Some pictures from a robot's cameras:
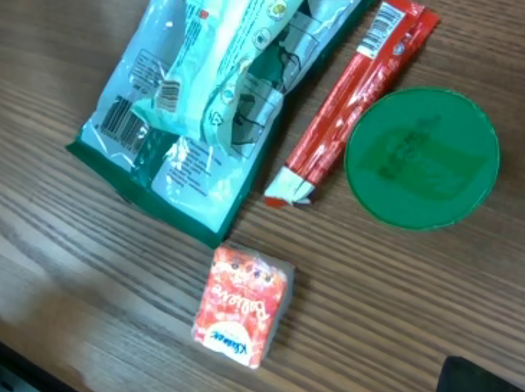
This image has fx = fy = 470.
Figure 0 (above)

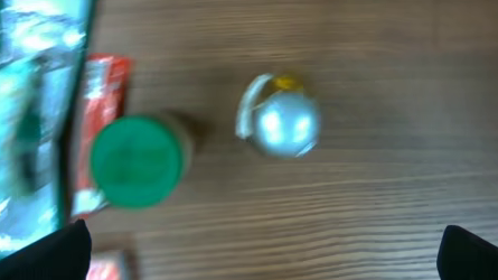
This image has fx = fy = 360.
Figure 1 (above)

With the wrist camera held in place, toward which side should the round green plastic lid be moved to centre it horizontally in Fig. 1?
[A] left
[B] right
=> [B] right
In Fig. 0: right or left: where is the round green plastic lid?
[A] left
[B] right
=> [B] right
